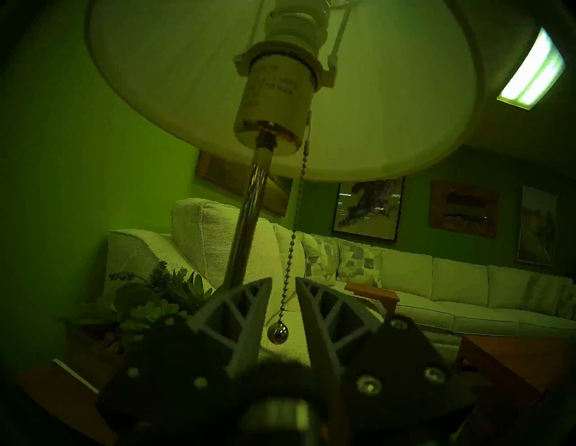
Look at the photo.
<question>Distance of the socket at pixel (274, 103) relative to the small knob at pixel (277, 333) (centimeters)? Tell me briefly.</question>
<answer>~14.0 cm</answer>
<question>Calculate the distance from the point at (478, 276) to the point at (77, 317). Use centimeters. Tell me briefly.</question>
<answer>Best guess: 299.3 cm.</answer>
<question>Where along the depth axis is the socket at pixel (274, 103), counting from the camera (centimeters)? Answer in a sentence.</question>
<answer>It's 12.2 cm away.</answer>
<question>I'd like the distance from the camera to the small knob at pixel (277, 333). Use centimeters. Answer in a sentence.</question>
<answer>I'd estimate 13.4 cm.</answer>
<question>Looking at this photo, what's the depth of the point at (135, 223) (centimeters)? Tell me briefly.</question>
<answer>Roughly 67.4 cm from the viewpoint.</answer>
